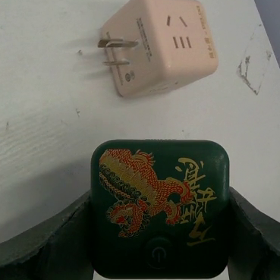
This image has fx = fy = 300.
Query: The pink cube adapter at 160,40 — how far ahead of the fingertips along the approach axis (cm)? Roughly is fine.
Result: 8
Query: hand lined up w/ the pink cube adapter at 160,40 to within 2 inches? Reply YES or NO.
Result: YES.
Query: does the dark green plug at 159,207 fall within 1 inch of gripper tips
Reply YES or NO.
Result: NO.
